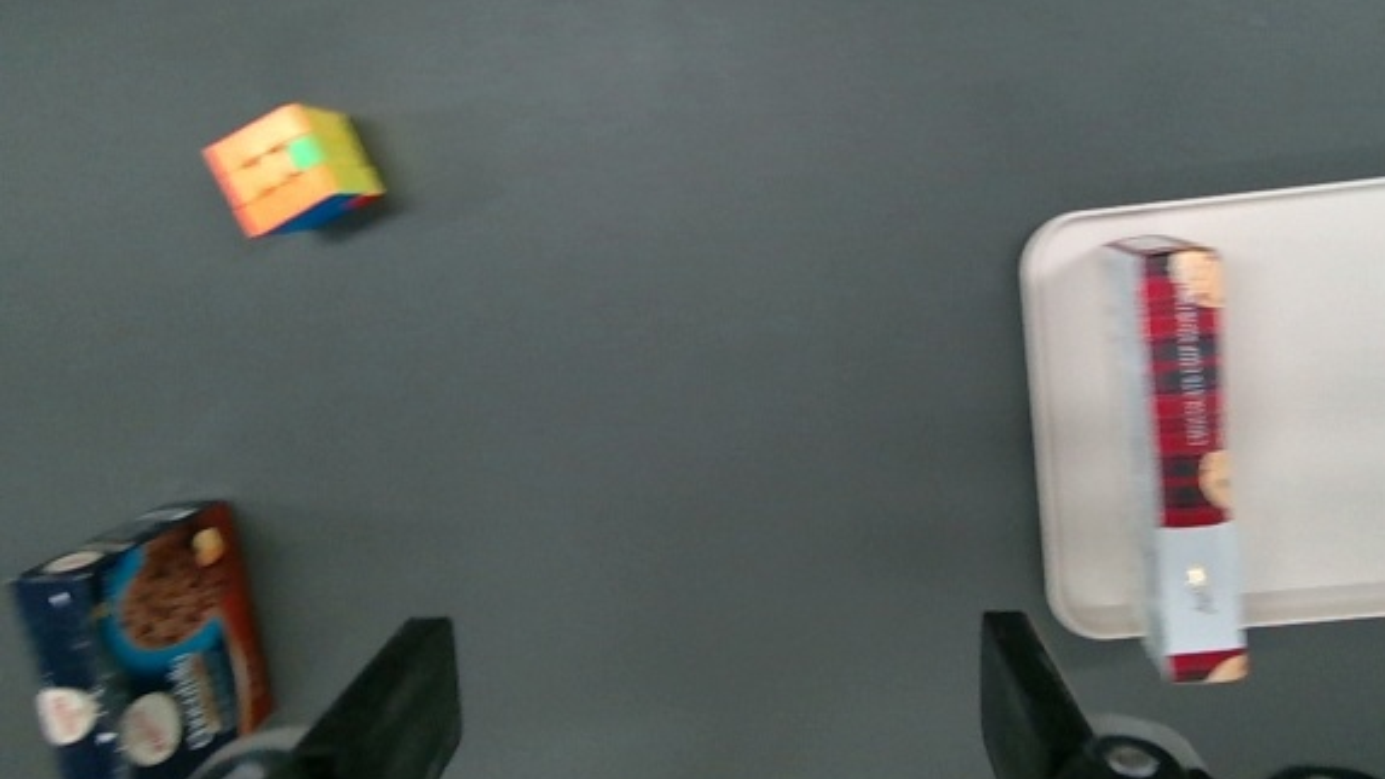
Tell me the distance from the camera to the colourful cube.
Approximately 52.3 cm.

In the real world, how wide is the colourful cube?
Approximately 8.3 cm.

